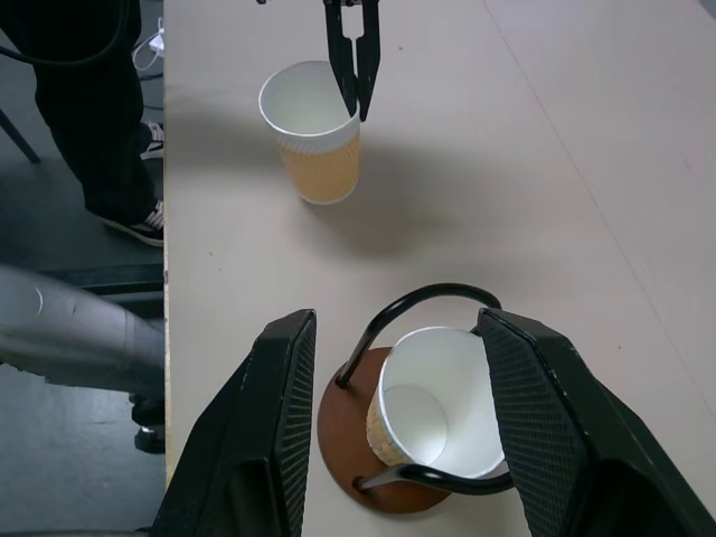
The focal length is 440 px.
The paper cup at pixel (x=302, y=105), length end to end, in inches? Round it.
4 inches

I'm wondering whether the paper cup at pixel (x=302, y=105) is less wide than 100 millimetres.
Yep

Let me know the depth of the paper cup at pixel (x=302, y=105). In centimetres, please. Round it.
33 centimetres

